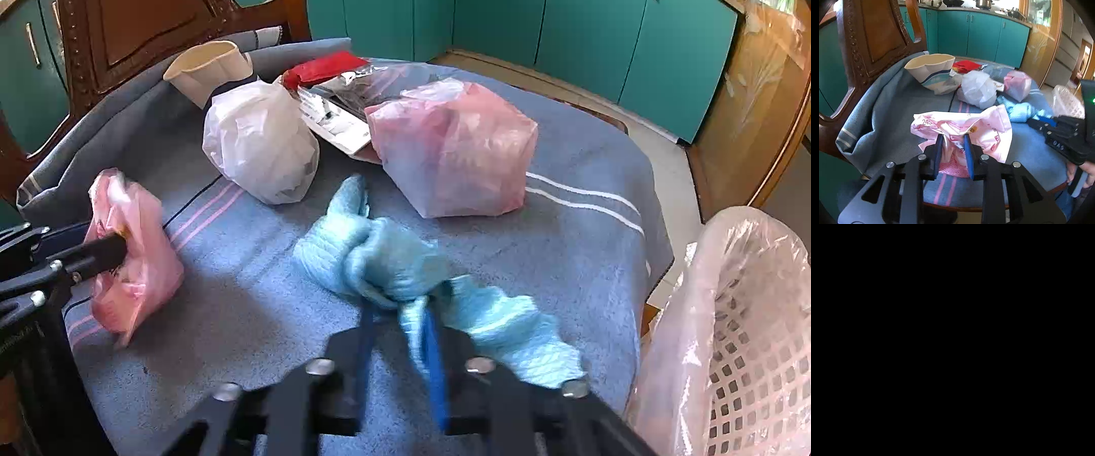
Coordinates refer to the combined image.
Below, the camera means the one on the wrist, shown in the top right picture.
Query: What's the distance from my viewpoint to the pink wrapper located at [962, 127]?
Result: about 117 millimetres
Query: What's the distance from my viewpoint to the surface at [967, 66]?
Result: about 252 millimetres
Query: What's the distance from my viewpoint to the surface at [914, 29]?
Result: about 259 millimetres
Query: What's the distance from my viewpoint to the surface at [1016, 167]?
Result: about 60 millimetres
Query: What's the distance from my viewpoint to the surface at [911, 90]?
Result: about 251 millimetres
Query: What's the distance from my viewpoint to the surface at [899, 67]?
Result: about 187 millimetres
